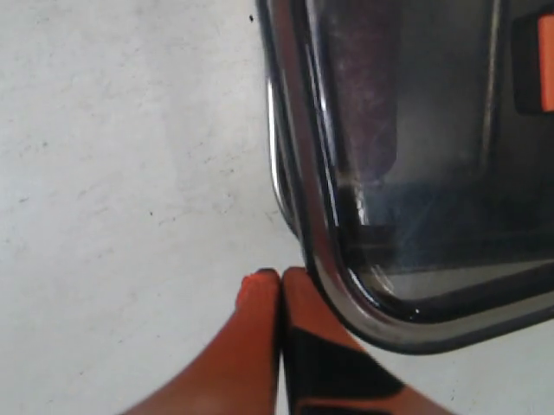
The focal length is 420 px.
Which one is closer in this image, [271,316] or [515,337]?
[271,316]

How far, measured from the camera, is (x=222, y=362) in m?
0.073

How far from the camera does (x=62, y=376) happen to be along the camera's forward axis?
18.7cm

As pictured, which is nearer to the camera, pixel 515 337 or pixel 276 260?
pixel 276 260

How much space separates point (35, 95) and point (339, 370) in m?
0.153

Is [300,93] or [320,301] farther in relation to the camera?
[300,93]

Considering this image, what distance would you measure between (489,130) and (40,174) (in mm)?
194

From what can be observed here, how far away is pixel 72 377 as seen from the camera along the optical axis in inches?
7.42

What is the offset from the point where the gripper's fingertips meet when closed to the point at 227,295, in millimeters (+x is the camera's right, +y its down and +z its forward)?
(-24, 18, 77)

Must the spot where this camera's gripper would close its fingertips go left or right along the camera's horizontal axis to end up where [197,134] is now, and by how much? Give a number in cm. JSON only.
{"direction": "left", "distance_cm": 3.5}

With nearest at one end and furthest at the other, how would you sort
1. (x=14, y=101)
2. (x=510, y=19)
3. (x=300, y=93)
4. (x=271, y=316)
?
(x=271, y=316)
(x=300, y=93)
(x=14, y=101)
(x=510, y=19)

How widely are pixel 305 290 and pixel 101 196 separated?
0.111m

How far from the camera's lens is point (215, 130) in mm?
181

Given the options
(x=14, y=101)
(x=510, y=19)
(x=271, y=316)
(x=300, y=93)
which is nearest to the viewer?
(x=271, y=316)

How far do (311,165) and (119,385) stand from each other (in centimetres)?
14.7

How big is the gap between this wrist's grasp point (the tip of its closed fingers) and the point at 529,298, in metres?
0.078

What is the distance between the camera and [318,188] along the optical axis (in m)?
0.117

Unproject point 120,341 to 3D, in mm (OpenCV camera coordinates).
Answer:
(-69, 68, 190)

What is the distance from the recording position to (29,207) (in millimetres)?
171

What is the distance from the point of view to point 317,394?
0.205ft

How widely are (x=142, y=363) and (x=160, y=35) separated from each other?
0.143 metres

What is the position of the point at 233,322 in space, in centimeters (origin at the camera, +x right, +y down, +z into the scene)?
(-0.9, 2.7, 8.7)

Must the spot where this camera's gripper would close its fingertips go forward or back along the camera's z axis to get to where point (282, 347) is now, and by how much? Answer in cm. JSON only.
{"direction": "back", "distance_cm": 1.9}

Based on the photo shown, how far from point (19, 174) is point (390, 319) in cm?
14.7

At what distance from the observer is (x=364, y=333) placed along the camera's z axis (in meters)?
0.122

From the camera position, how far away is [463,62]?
192mm

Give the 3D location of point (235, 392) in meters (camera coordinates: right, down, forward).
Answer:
(-0.006, 0.030, 0.063)
